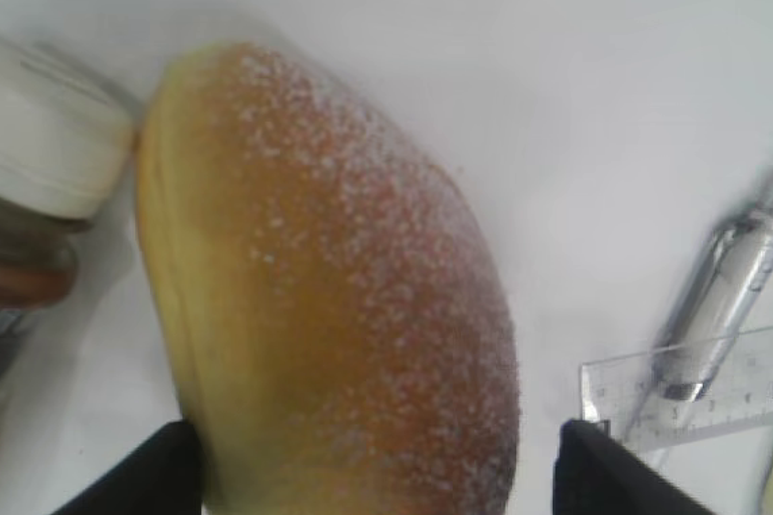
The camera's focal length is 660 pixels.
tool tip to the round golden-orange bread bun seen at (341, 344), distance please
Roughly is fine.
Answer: 3 centimeters
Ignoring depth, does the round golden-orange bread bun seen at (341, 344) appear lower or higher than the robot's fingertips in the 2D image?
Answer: higher
